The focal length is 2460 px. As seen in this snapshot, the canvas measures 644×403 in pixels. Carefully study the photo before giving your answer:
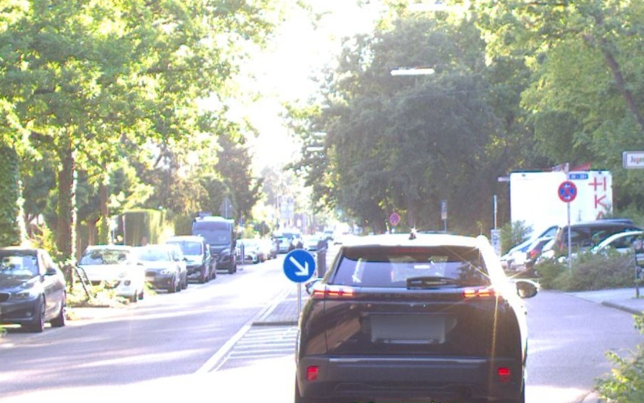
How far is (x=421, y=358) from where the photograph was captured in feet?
58.1

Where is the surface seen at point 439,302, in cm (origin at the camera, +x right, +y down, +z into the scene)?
(85, 73, 1776)

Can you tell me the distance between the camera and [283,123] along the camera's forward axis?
58.5 metres

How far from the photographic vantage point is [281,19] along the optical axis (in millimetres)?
56957

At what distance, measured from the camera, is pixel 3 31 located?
125ft

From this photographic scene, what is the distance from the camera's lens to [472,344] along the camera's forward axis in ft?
58.3

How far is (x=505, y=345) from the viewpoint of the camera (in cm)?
1775

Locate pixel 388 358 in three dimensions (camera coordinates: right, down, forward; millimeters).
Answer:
(483, 1125, 17709)

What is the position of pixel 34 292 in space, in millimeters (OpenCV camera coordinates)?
(-5018, 1586, 42959)

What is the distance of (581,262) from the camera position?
67.4 meters

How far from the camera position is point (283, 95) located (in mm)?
58066

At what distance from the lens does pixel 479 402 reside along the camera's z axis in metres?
18.5

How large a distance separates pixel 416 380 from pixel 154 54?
3343 centimetres

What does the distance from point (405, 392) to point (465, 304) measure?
30.1 inches

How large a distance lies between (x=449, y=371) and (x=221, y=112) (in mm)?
46989
